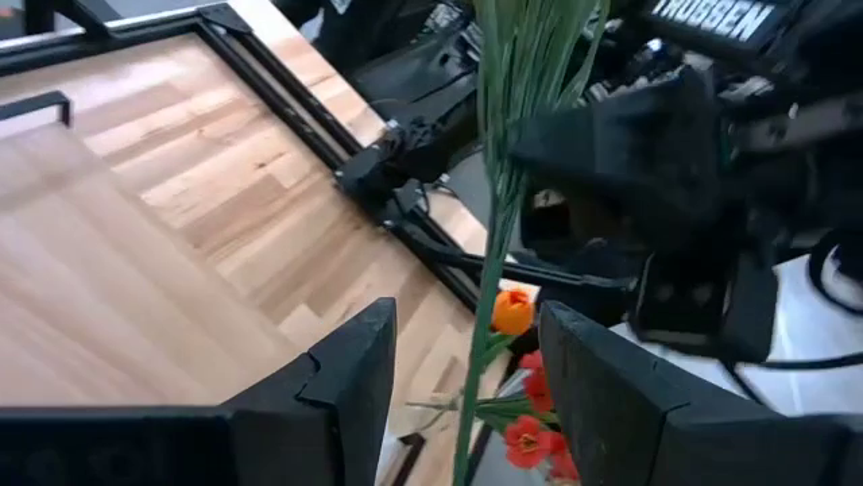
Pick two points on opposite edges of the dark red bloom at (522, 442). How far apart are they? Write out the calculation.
Real size: about 3.4 cm
Opposite edges: (506, 442), (552, 442)
Size in pixels = 552 - 506 = 46 px
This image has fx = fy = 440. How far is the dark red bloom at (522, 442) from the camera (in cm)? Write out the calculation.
Depth = focal length * real size / size in pixels = 440 * 3.4 / 46 = 32.5 cm
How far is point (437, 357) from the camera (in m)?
0.66
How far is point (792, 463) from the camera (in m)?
0.04
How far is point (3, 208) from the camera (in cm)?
30.4
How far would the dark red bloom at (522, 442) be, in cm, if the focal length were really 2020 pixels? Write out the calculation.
Depth = focal length * real size / size in pixels = 2020 * 3.4 / 46 = 149.3 cm
